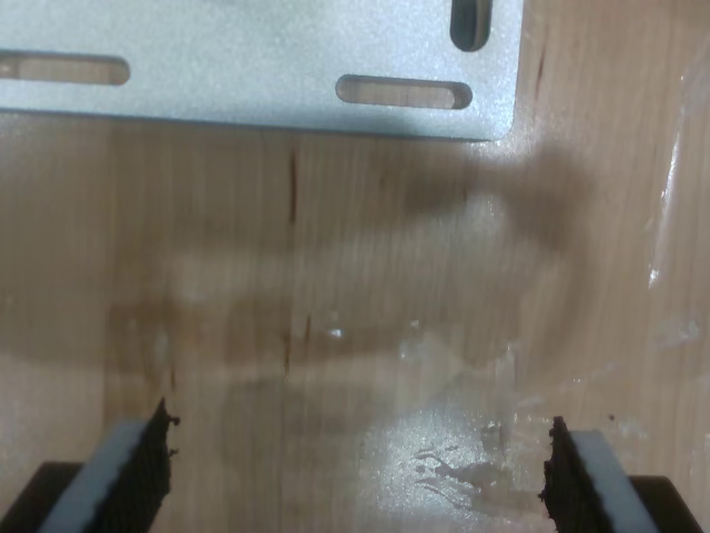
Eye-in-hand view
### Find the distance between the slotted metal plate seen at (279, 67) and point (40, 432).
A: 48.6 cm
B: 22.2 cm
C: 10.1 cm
C

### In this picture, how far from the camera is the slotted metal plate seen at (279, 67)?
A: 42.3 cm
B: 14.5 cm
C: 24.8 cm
B

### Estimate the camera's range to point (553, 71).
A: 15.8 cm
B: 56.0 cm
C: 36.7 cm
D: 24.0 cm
A

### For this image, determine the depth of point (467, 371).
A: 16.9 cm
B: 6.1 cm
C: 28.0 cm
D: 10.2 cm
A

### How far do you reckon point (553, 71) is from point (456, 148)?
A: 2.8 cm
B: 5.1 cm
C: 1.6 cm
A

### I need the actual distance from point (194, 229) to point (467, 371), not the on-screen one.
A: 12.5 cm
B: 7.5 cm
B

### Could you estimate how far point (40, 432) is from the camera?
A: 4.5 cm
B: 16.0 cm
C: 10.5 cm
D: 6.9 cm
B

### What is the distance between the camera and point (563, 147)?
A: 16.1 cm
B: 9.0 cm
A

